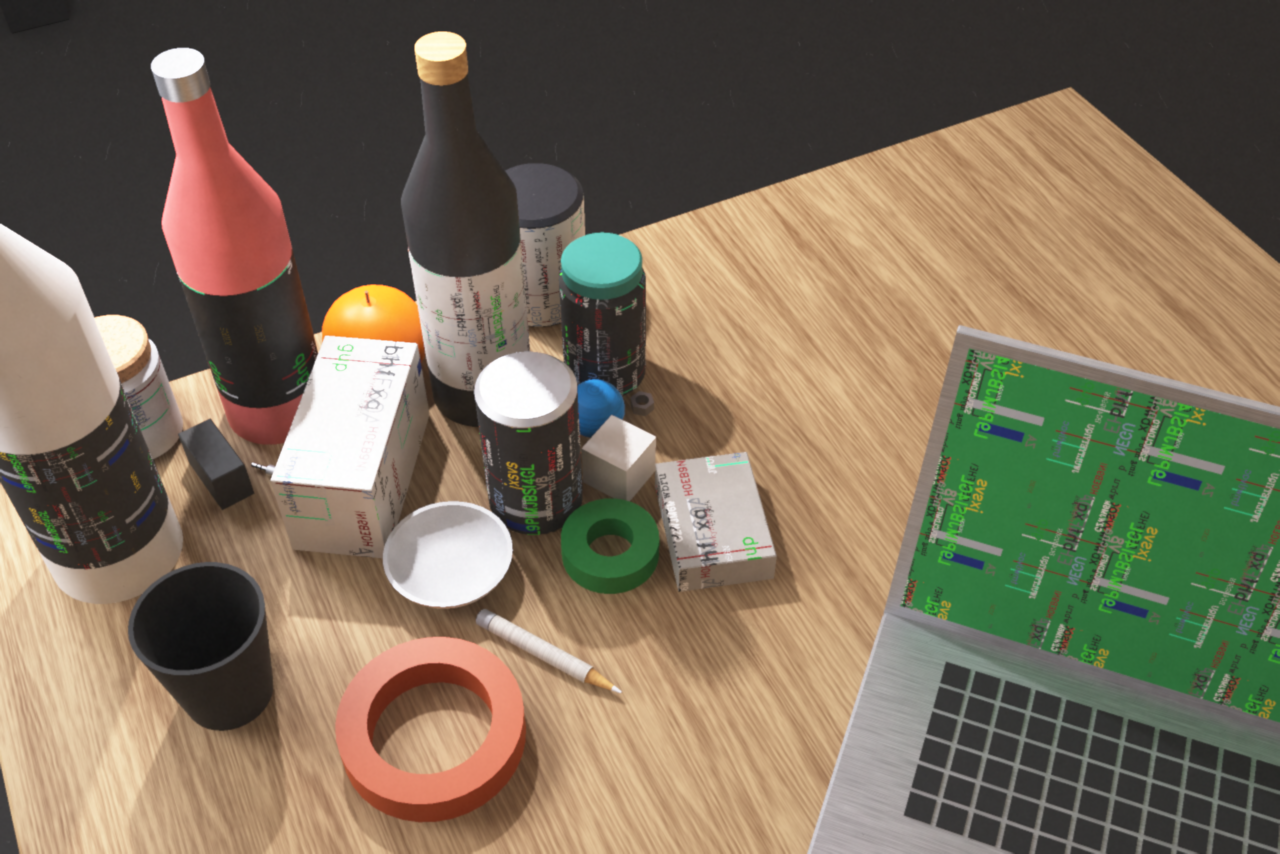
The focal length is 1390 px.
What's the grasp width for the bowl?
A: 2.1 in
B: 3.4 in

B

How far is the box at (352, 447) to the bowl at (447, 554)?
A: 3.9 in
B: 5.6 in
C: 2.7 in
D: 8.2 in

A

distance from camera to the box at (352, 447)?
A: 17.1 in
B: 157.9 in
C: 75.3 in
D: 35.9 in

D

